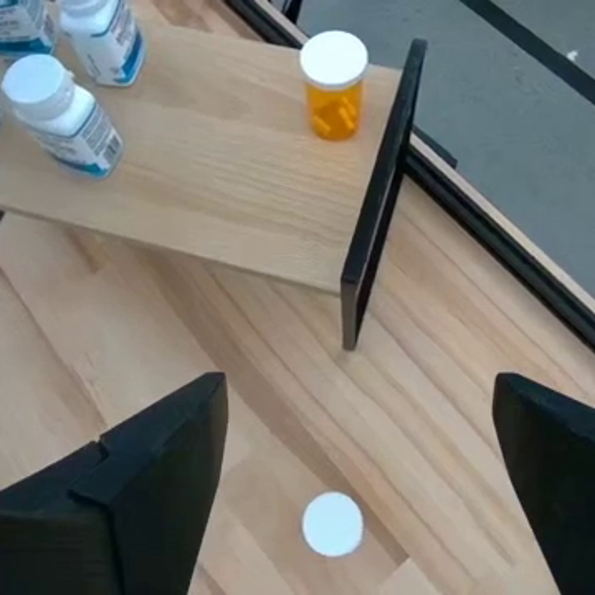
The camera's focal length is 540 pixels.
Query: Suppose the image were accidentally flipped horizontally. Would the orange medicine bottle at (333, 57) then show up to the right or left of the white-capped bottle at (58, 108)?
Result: left
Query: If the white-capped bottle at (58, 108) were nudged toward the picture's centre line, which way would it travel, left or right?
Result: right
